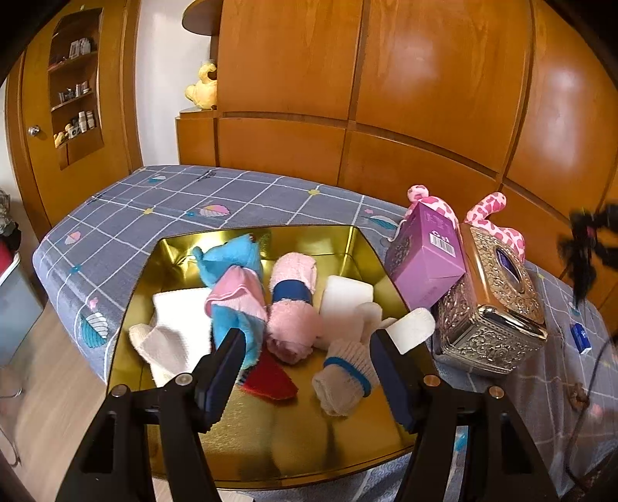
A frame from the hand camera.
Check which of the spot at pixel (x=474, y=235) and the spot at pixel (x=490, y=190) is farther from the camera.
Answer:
the spot at pixel (x=490, y=190)
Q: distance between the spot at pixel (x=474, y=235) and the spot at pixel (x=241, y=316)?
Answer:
27.8 cm
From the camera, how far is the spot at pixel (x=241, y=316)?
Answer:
17.9 cm
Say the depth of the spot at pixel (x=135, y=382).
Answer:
16.7 cm
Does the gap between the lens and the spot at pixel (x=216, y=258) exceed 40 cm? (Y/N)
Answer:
N
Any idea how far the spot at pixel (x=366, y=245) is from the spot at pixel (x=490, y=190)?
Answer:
41.4 cm
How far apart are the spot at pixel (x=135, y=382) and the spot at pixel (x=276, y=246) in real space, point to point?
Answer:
24.7 cm
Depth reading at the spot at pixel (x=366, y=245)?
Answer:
29.6 cm
